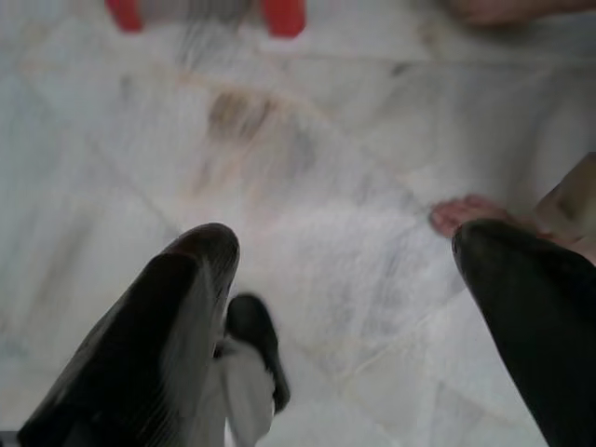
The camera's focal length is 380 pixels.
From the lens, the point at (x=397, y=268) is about 630 millimetres away.
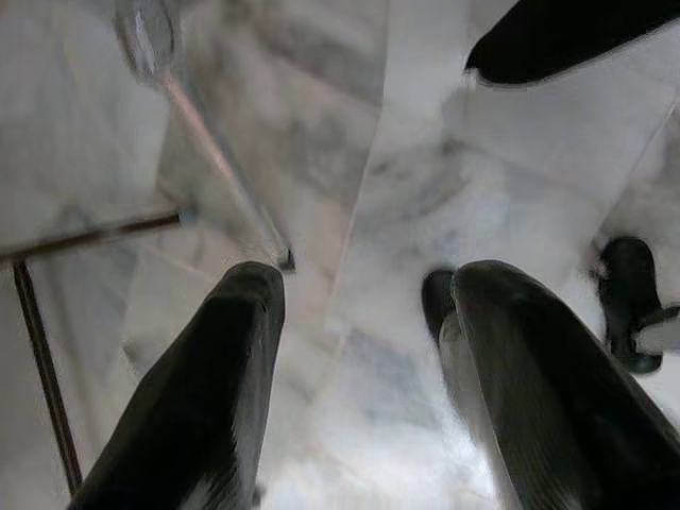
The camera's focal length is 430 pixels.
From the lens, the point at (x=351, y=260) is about 642 millimetres away.
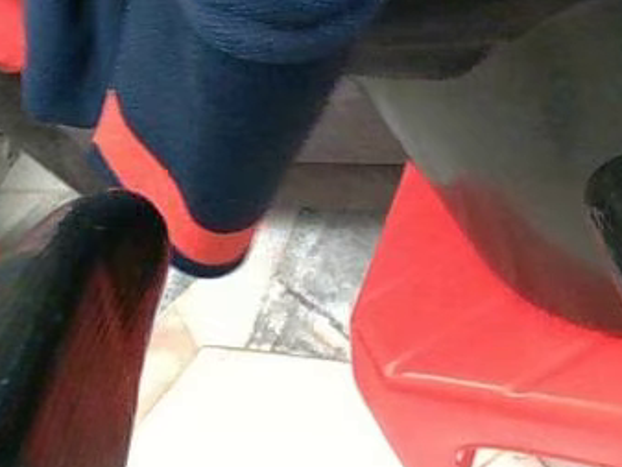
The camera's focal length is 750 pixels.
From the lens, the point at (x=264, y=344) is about 1024 millimetres away.
